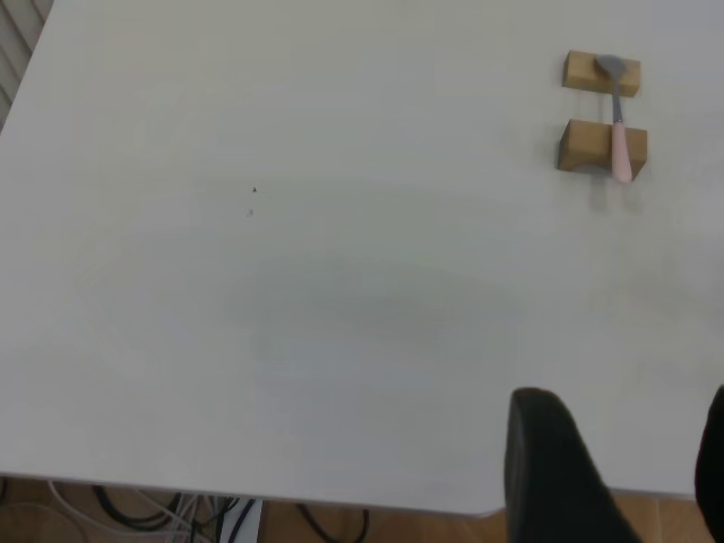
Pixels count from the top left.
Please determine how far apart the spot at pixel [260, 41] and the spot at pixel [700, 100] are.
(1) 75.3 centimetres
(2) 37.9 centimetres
(2)
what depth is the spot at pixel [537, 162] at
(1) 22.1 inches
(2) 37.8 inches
(1)
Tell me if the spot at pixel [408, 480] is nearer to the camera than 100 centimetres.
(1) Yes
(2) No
(1)
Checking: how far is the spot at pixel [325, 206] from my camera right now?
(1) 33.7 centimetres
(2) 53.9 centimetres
(2)
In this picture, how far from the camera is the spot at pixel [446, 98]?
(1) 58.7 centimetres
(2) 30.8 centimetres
(1)
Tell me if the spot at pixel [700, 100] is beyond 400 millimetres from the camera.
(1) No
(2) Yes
(2)
